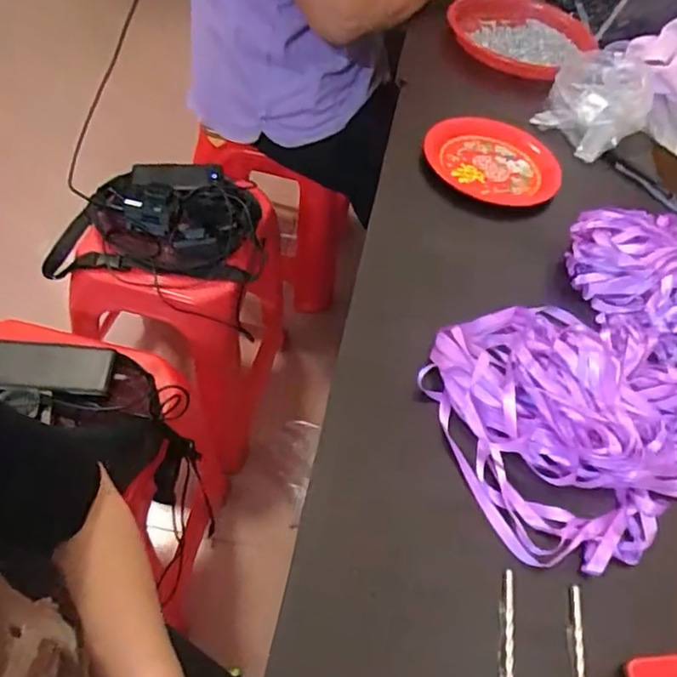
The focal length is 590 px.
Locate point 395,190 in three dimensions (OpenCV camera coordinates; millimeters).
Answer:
(67, -176, 698)

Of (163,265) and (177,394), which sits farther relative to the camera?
(163,265)

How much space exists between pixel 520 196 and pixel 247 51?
1.962 ft

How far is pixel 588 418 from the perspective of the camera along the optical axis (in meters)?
0.47

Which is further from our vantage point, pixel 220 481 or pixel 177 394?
pixel 220 481

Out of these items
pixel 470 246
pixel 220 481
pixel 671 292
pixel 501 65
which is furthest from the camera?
pixel 220 481

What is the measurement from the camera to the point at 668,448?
0.48 m

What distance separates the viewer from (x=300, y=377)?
1.38 metres

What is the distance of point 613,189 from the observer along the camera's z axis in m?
0.77

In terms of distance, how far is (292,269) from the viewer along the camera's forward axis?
156.4cm

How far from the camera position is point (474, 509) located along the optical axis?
45.8 cm

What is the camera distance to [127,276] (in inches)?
36.16

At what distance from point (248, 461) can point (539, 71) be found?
884mm

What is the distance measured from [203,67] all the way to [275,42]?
190mm

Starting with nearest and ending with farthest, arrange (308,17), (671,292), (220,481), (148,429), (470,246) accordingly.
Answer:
1. (671,292)
2. (470,246)
3. (148,429)
4. (308,17)
5. (220,481)

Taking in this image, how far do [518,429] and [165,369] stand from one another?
520 mm

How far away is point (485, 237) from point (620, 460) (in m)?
0.30

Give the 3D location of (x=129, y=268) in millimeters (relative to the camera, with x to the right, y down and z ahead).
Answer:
(-330, -111, 931)

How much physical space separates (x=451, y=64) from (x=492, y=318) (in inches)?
25.42

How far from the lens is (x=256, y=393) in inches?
48.60

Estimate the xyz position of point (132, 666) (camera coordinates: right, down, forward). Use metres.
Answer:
(-0.132, 0.210, 0.378)

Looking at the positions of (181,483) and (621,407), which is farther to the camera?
(181,483)

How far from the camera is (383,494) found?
479 millimetres
